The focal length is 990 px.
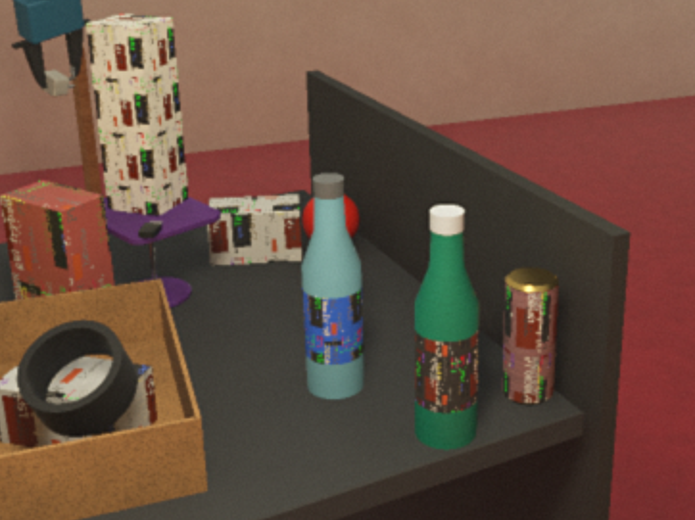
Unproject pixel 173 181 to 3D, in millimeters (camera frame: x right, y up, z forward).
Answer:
(-211, 97, 1220)

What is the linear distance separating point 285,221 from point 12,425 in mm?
475

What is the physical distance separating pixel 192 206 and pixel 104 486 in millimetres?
440

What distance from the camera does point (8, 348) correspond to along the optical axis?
3.671ft

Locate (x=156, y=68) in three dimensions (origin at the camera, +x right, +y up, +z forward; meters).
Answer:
(-0.221, 0.223, 1.152)

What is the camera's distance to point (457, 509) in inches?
53.33

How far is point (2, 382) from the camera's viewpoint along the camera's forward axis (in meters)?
0.968

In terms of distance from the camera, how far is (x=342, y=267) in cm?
98.2

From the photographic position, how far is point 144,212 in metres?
1.208

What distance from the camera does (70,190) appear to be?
115.2cm

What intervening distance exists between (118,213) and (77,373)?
0.289 m

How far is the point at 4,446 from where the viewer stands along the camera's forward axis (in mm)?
982

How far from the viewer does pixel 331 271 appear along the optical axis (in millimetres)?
980

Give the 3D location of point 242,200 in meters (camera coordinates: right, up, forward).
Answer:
(-0.143, 0.082, 1.372)

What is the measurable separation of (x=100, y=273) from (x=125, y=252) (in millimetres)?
246

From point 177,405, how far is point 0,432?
0.540 feet

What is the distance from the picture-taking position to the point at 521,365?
989mm
